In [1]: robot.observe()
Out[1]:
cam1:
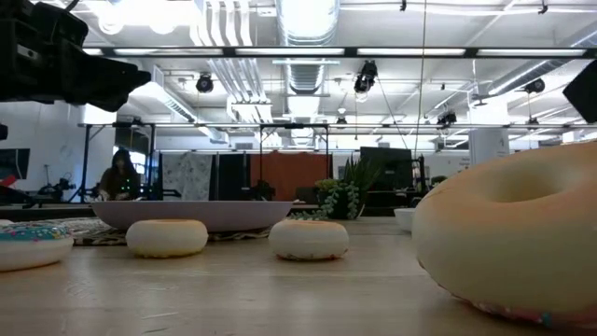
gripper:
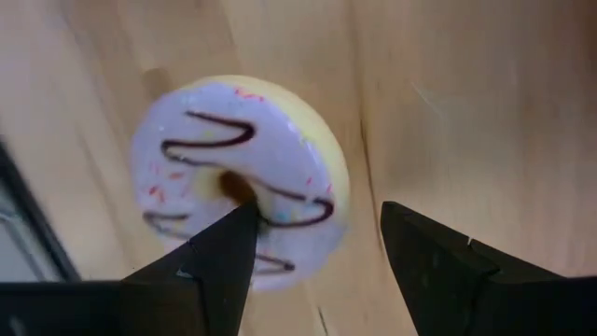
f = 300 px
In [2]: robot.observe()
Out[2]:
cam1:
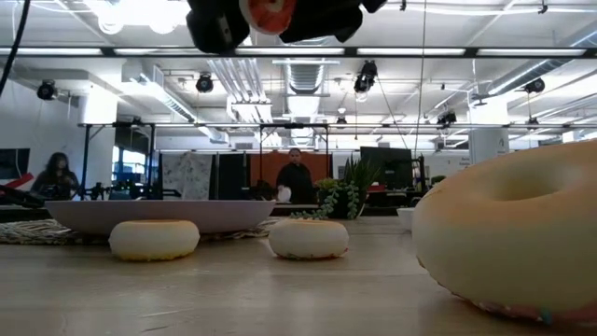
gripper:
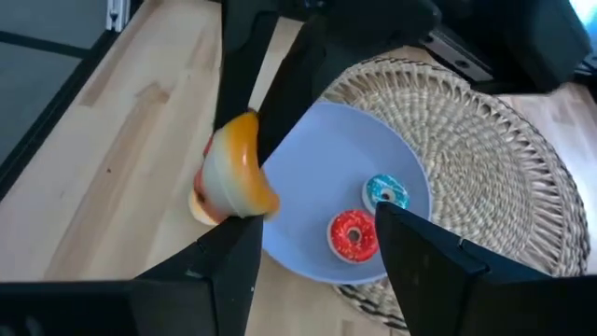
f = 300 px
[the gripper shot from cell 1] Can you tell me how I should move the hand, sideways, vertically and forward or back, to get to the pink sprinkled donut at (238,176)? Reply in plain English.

The pink sprinkled donut at (238,176) is 0.030 m to the left, 0.017 m up and 0.001 m back.

